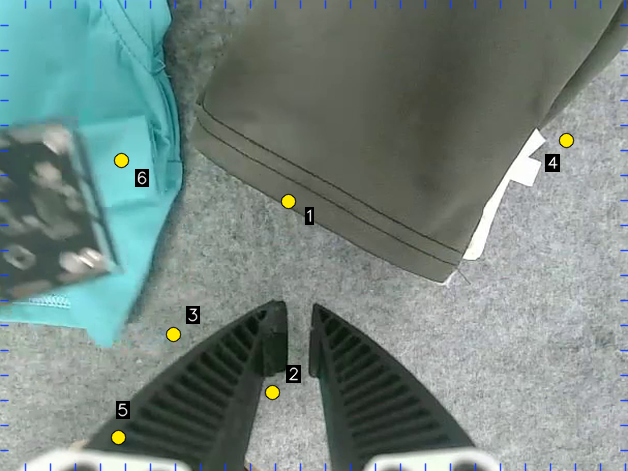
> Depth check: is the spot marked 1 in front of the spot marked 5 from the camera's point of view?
no
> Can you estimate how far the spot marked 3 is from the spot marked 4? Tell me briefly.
24.8 centimetres
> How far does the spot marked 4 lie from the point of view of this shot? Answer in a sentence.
It's 26.6 centimetres away.
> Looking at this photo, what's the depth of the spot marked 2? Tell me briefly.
Roughly 27.5 centimetres from the viewpoint.
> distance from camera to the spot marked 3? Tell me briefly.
About 25.9 centimetres.
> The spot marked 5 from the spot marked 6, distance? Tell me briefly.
Best guess: 17.2 centimetres.
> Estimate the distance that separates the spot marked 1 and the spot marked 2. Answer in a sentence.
I get 12.5 centimetres.
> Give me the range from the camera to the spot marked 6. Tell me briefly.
About 22.5 centimetres from the camera.
